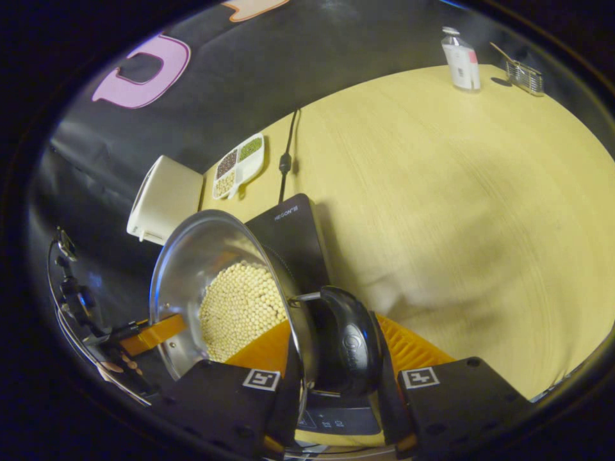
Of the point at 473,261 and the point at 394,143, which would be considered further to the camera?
the point at 394,143

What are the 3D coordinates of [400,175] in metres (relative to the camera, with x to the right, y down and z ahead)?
(0.119, -0.084, 0.242)

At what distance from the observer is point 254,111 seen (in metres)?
0.407

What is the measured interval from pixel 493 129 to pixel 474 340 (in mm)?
340

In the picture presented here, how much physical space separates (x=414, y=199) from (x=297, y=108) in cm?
39.9

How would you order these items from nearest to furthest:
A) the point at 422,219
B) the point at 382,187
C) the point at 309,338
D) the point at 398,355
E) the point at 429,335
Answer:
the point at 398,355
the point at 309,338
the point at 429,335
the point at 422,219
the point at 382,187

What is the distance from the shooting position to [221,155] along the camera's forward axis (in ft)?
1.681

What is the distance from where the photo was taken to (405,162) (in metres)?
0.244

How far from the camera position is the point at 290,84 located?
356 mm

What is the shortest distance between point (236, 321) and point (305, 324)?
14.6 centimetres

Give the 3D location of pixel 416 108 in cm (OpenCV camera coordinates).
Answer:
(18.1, -25.0, 26.6)

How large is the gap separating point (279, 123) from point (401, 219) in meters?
0.400

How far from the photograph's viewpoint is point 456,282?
164 millimetres

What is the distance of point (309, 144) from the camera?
35.5 centimetres

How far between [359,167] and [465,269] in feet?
0.689

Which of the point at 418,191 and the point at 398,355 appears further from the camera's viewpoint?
the point at 418,191

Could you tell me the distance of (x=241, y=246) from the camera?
217 mm

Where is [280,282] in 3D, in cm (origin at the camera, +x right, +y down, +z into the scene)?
(-1.7, 3.7, 12.6)

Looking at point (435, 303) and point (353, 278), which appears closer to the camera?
point (435, 303)

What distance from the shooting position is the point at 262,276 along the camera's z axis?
223 millimetres

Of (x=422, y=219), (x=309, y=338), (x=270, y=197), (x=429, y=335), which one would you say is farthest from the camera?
(x=270, y=197)

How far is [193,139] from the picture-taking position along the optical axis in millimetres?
419

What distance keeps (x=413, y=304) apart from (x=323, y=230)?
6.07 inches
